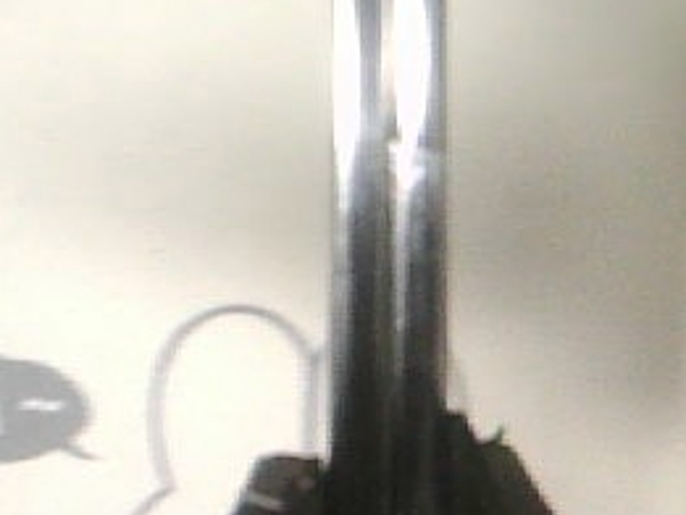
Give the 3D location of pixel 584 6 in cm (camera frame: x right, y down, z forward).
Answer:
(3.4, -3.5, 17.9)

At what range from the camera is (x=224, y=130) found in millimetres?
188

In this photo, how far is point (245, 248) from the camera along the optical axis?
0.630ft

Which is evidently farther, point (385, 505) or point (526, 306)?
point (526, 306)

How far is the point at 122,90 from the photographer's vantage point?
0.619 feet

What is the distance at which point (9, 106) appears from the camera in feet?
0.627

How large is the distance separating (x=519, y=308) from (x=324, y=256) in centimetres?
3.0

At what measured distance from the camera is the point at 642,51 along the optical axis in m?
0.179

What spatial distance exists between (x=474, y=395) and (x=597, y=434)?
0.062ft

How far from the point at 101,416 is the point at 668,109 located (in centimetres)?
9.6

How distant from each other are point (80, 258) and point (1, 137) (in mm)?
21

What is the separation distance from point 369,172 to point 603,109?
79 mm

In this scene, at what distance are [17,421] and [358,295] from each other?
10.5cm

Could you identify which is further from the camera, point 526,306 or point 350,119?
point 526,306

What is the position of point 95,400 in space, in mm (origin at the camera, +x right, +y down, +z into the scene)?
(-38, 22, 200)

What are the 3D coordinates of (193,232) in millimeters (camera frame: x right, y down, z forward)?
(-22, -4, 192)

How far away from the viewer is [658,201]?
0.602ft

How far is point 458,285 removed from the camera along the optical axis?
7.46 inches

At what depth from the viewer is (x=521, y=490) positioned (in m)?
0.104

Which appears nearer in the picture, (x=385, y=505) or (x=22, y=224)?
(x=385, y=505)

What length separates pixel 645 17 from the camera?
0.178m
